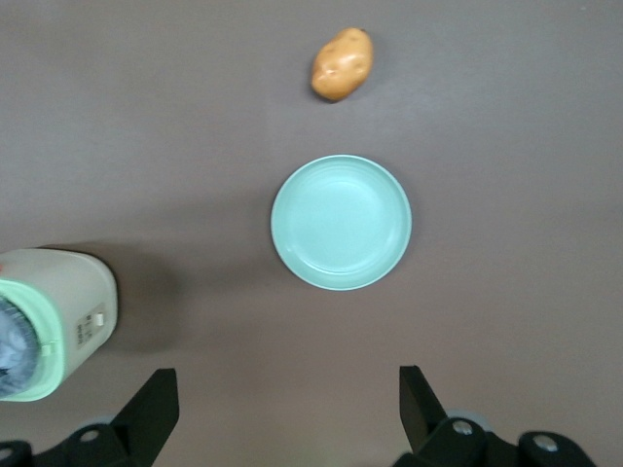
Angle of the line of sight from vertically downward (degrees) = 13
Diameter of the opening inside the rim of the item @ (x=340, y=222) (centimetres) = 18.6
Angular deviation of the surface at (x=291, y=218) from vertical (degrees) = 78
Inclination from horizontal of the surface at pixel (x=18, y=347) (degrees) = 5
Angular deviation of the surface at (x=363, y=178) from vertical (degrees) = 79
